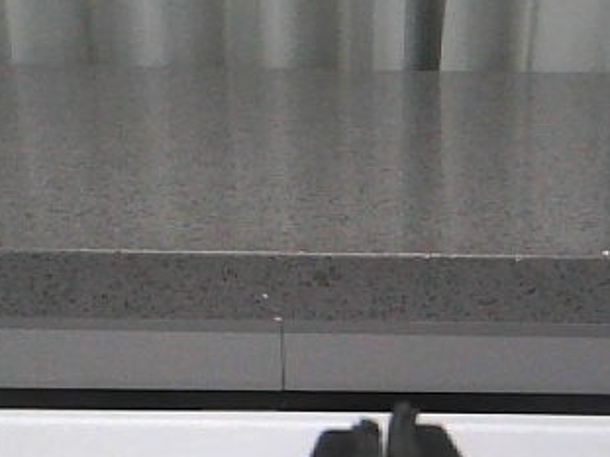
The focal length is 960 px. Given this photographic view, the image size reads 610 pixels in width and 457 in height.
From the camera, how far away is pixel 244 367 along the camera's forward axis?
21.74 inches

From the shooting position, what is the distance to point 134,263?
52.8 centimetres

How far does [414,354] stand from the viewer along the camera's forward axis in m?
0.540

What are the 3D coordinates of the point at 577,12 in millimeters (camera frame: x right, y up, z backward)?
(307, 243, -1077)

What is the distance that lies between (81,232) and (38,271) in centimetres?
3.8

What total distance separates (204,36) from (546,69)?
40.4cm

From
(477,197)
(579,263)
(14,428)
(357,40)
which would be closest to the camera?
(579,263)

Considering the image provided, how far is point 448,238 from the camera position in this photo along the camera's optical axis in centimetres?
53.9

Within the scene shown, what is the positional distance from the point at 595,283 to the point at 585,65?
0.647 m

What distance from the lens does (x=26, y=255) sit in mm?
532

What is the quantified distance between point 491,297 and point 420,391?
75 millimetres

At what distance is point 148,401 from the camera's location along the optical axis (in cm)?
56.6

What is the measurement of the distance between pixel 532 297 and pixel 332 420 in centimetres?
13.2

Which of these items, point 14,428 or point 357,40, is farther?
point 357,40

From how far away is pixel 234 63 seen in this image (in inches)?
46.21

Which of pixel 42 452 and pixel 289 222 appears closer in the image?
pixel 42 452

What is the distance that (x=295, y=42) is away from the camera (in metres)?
1.136

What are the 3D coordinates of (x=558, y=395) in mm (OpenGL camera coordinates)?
(146, -96, -543)

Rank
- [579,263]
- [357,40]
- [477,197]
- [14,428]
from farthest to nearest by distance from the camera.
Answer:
[357,40] > [477,197] > [14,428] > [579,263]

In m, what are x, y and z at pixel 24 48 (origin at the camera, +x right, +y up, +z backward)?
(-0.324, 0.209, -1.163)

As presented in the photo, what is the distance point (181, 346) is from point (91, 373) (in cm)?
5.7

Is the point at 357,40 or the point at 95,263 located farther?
the point at 357,40

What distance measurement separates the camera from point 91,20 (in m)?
1.183
